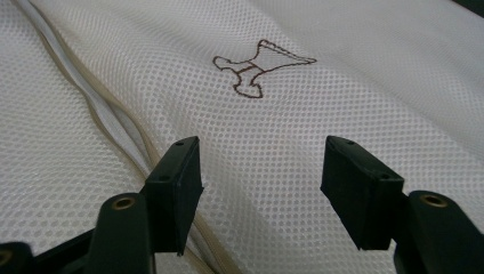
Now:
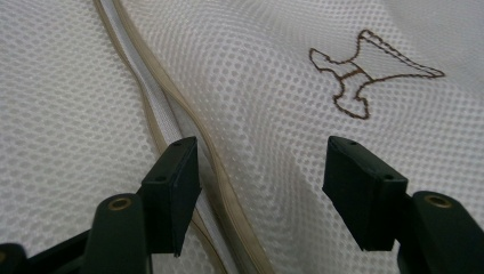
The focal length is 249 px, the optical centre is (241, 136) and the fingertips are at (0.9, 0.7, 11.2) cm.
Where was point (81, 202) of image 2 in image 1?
[64, 203]
